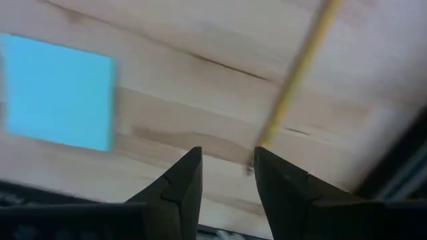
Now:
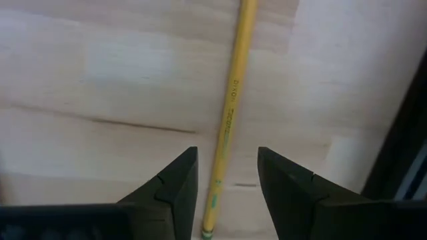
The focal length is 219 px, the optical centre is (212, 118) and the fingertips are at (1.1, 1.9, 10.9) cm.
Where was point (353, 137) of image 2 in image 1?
[392, 108]
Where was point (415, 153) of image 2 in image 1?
out of view
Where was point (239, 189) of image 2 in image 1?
[291, 133]
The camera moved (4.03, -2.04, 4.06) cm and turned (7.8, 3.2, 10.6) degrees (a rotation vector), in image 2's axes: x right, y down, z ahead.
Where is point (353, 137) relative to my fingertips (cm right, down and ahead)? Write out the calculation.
In image 1: (392, 108)
Lens distortion: small
With the camera's turn undone = (392, 108) rotated by (-7.8, -3.2, -10.6) degrees = (369, 107)
Parallax in y = 107 − 137 = -30 px
Pixels from centre = 107 − 118 = -11 px
Depth = (focal length × move down − pixels from centre × move ahead) / parallax = (219 × (-2.04) − (-11) × 4.06) / (-30) = (-446.76 − (-44.66)) / (-30) = -402.1 / (-30) = 13.4 cm
Right of the camera = (x − centre x) × depth / focal length = (353 − 212) × 13.4 / 219 = 8.6 cm
Down from the camera = (y − centre y) × depth / focal length = (137 − 118) × 13.4 / 219 = 1.2 cm
Offset = (right, down, depth) − fingertips = (8.6, 1.2, 13.4) − (1.1, 1.9, 10.9) = (7.5, -0.7, 2.5) cm
Would the fingertips close on that exact spot? no
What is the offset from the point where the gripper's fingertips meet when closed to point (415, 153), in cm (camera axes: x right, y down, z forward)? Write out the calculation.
In image 1: out of view, so can't triangulate
Depth ≈ 13.0 cm
Right of the camera ≈ 12.2 cm
Down from the camera ≈ 2.1 cm
Offset = (right, down, depth) − fingertips = (12.2, 2.1, 13.0) − (1.1, 1.9, 10.9) = (11.1, 0.2, 2.1) cm
Would the fingertips close on that exact spot? no
